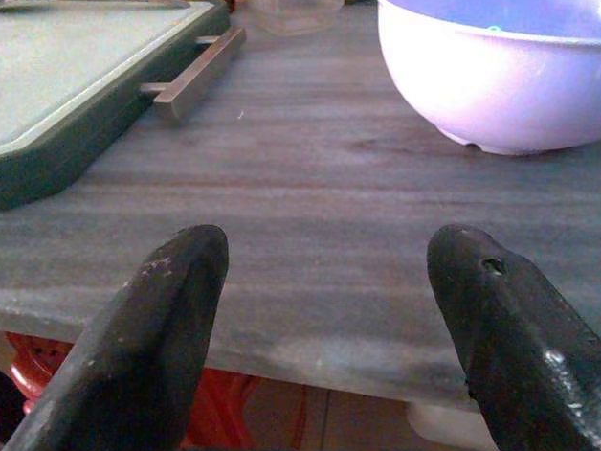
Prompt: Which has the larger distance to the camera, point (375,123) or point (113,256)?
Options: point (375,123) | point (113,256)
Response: point (375,123)

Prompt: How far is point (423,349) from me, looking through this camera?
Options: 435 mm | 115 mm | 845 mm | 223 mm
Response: 115 mm

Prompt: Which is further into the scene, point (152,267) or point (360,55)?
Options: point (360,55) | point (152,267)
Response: point (360,55)

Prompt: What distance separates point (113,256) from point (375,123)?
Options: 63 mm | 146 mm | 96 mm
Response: 146 mm

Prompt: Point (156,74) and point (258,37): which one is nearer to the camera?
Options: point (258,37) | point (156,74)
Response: point (156,74)

